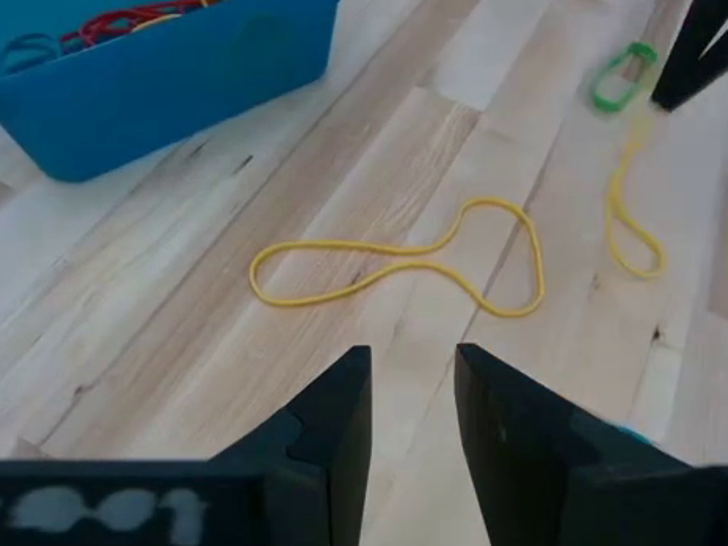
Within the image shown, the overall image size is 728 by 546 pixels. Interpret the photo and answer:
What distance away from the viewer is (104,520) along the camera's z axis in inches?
1.41

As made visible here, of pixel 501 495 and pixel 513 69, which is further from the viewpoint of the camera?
pixel 513 69

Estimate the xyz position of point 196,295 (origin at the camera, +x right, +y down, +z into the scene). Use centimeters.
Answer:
(-7.3, 1.0, 22.4)

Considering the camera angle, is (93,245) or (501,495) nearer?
(501,495)

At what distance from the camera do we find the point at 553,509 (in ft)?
0.209

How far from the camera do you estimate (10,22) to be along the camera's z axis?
0.283 metres

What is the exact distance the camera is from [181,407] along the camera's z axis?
0.649 ft

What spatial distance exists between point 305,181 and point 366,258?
0.056 meters

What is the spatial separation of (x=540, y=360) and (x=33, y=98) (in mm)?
234

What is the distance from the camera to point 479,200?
0.261 m

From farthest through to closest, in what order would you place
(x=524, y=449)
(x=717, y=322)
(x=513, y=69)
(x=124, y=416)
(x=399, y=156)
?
(x=513, y=69) → (x=399, y=156) → (x=717, y=322) → (x=124, y=416) → (x=524, y=449)

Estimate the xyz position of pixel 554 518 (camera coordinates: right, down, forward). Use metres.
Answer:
(0.024, 0.031, 0.063)

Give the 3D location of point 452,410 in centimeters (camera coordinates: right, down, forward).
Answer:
(3.6, 5.5, 20.2)

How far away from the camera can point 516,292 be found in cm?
23.4

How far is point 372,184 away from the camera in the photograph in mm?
264

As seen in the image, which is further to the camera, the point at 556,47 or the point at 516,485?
the point at 556,47

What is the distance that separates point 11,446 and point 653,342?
0.865 ft

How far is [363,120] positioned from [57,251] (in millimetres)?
169

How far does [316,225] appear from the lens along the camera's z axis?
9.79 inches

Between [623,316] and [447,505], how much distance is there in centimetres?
11.9

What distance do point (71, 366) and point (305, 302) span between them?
9.7 centimetres

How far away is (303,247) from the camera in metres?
0.241

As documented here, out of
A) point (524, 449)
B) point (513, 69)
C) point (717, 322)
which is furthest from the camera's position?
point (513, 69)
